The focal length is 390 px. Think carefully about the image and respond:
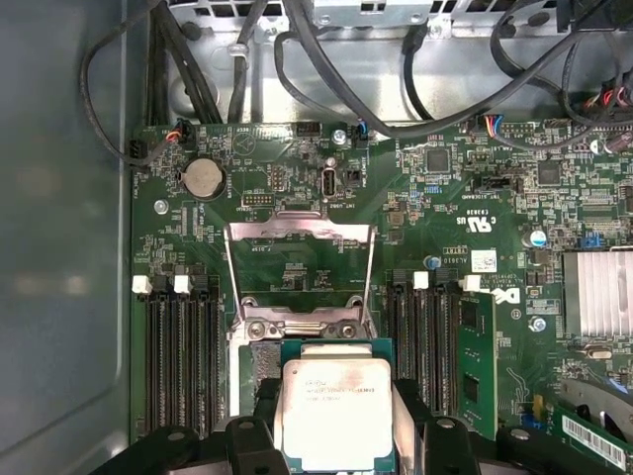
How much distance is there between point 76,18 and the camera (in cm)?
16.7

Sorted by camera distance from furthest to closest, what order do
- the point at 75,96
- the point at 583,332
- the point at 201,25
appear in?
the point at 201,25, the point at 583,332, the point at 75,96

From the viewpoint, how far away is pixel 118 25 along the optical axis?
0.654 feet

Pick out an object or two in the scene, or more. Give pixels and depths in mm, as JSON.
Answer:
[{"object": "heat sink", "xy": [598, 291], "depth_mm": 188}, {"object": "cpu cover", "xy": [302, 233], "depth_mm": 206}]

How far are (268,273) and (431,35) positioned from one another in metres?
0.163

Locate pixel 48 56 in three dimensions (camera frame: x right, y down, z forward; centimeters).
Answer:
(-10.2, -7.1, 14.9)

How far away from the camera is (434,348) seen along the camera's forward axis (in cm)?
19.7

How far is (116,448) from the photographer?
0.636 feet

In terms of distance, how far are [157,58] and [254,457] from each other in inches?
8.59

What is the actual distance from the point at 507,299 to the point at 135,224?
0.198 m

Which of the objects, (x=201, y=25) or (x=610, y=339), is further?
(x=201, y=25)

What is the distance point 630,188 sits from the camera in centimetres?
20.2

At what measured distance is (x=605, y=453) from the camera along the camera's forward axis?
0.479ft

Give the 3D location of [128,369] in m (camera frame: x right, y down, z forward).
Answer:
(-0.096, 0.066, 0.202)

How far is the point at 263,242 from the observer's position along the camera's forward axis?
0.206 m

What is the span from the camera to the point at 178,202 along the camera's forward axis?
0.207 m

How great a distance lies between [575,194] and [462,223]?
0.061 metres
